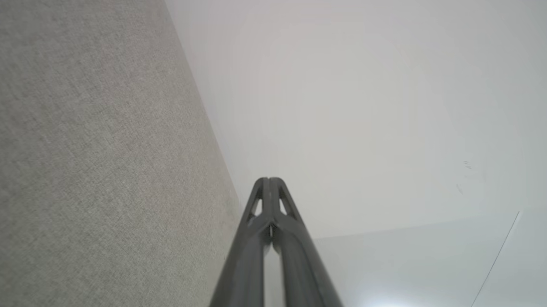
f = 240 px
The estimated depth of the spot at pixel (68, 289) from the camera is 0.14 m.
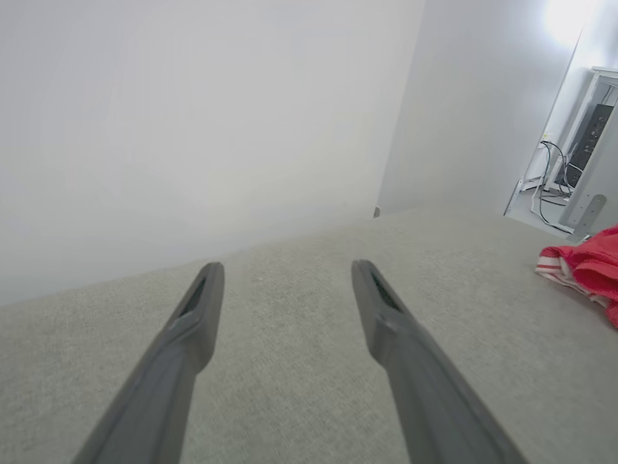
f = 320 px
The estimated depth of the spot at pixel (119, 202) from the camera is 0.39 m.
